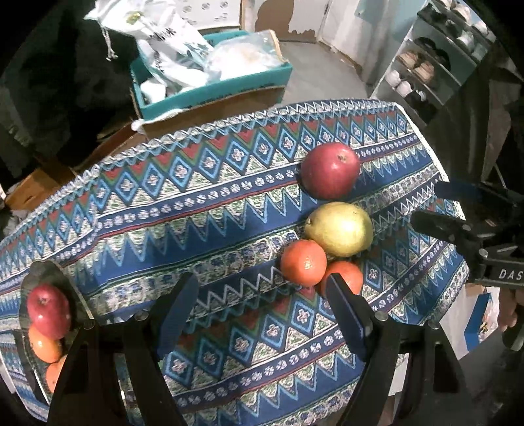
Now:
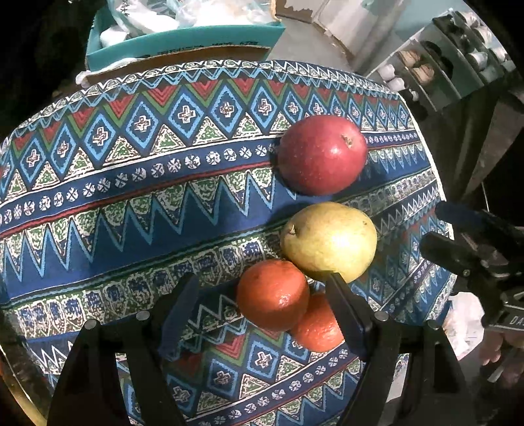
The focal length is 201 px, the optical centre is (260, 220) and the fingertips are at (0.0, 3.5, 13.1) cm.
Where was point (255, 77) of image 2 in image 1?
[278, 122]
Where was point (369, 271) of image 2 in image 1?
[381, 251]
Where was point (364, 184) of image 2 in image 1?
[370, 186]
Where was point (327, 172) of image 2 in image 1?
[329, 183]
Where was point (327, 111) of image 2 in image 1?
[334, 136]
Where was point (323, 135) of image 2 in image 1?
[324, 158]
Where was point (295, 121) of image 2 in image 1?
[310, 149]
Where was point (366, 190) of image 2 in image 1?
[372, 191]
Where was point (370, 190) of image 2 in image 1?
[376, 190]
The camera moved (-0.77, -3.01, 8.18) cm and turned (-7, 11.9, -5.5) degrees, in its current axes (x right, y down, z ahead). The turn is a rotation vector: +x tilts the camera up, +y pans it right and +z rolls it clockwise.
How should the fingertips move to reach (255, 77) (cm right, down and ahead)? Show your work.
Match in image 1: (278, 122)
Lens distortion: too large to triangulate
Estimated depth ≈ 15.1 cm
Right of the camera ≈ -0.4 cm
Down from the camera ≈ -13.2 cm
Offset = (right, down, depth) − fingertips = (-0.4, -13.2, 15.1) − (0.0, 3.5, 13.1) = (-0.4, -16.7, 2.0) cm
Is that point where the fingertips would close? no
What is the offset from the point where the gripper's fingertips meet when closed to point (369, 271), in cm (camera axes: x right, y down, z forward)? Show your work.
Match in image 1: (381, 251)
Lens distortion: too large to triangulate
Estimated depth ≈ 18.8 cm
Right of the camera ≈ 11.6 cm
Down from the camera ≈ 5.4 cm
Offset = (right, down, depth) − fingertips = (11.6, 5.4, 18.8) − (0.0, 3.5, 13.1) = (11.6, 1.9, 5.7) cm
Is that point where the fingertips would close? no
